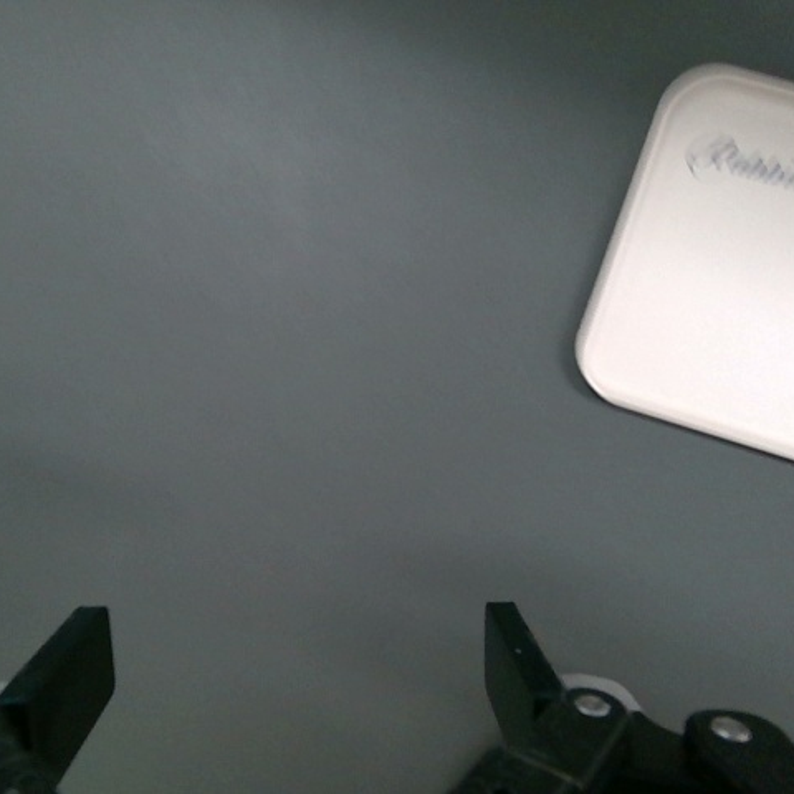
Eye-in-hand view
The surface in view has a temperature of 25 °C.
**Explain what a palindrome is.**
A palindrome is a word or phrase that reads the same forwards and backwards.

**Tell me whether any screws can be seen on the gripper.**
Yes, there are screws visible on the gripper.

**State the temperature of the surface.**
25 °C

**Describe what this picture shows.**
A pale, flat object with rounded corners and faded lettering lies partly in view on a plain grey surface, with two black gripper fingers at the bottom edge.

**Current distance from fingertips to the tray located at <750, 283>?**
40.2 cm.

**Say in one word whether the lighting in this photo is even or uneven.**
Uneven

